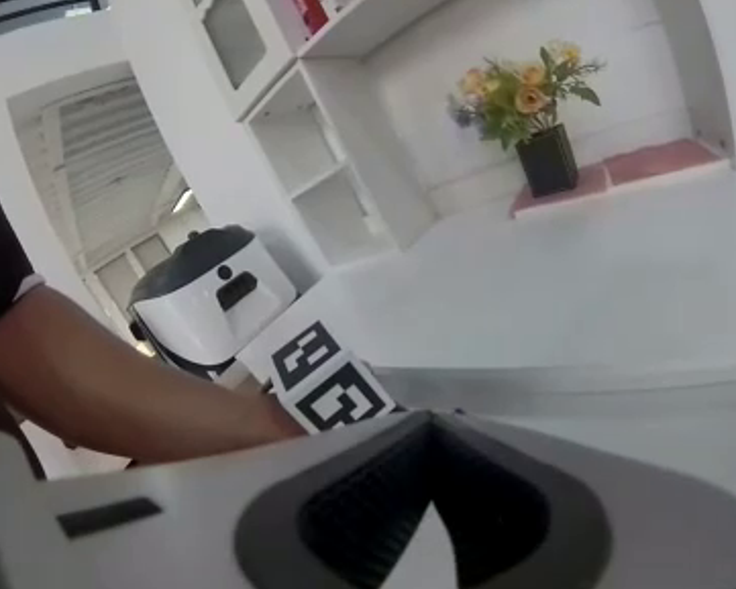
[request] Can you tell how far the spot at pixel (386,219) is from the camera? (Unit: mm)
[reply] approximately 722 mm
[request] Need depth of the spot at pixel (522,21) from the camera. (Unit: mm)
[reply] approximately 460 mm
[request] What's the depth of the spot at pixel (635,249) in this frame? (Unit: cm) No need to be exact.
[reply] approximately 28 cm
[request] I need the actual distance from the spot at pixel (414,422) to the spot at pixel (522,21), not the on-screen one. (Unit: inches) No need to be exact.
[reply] approximately 31 in
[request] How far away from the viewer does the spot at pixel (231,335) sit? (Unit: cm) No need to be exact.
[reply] approximately 109 cm
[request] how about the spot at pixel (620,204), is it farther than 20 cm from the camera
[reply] yes
